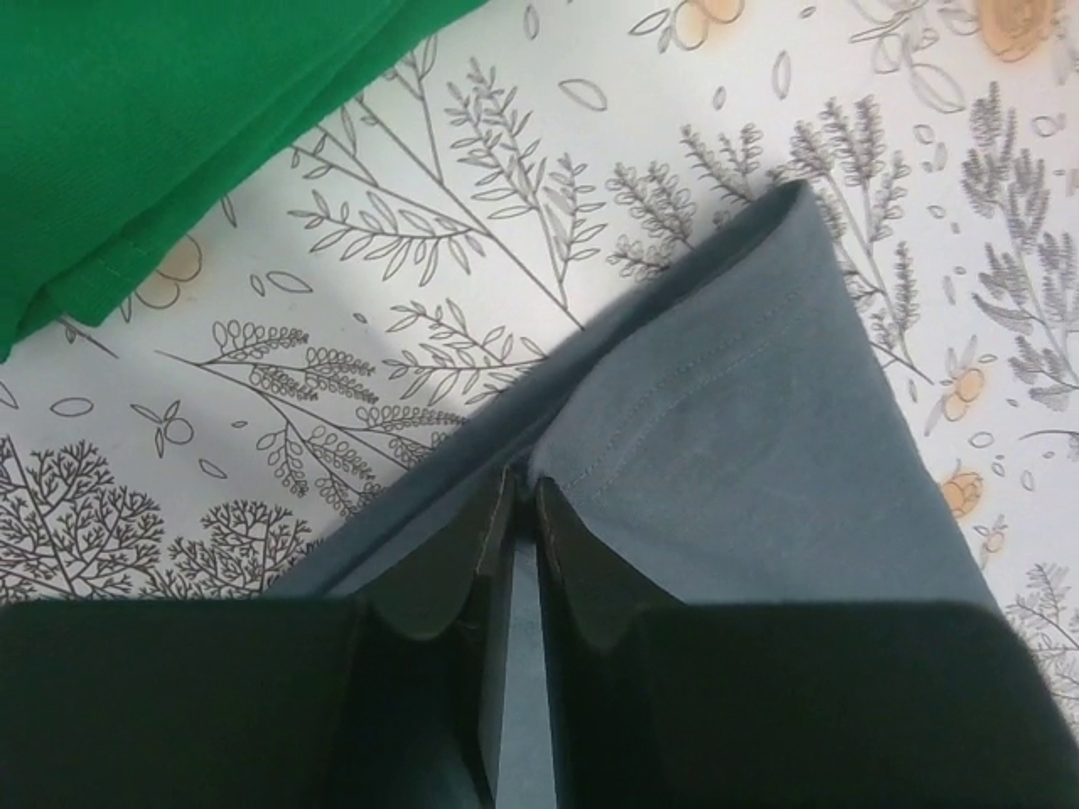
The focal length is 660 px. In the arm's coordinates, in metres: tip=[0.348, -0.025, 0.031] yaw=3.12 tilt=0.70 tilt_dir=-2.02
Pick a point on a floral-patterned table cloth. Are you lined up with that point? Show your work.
Floral-patterned table cloth: pixel (542, 159)
Where the gripper would land if it went straight down: (513, 482)
Offset right in the image ≈ 0.009 m
Offset up in the image ≈ 0.072 m
Image right, in the arm's axes = (cos(yaw), sin(yaw)) = (cos(3.12), sin(3.12)) = (-1.000, 0.022)
Image up, in the arm's axes = (-sin(yaw), cos(yaw)) = (-0.022, -1.000)
Move = offset right · image right + offset up · image up = 0.009 · (-1.000, 0.022) + 0.072 · (-0.022, -1.000) = (-0.011, -0.072) m
New position = tip + move = (0.348, -0.025) + (-0.011, -0.072) = (0.337, -0.097) m
Length of the move = √((-0.011)² + (-0.072)²) = 0.073 m
Lined up (within 0.02 m)? 0.073 ≥ 0.02, so no
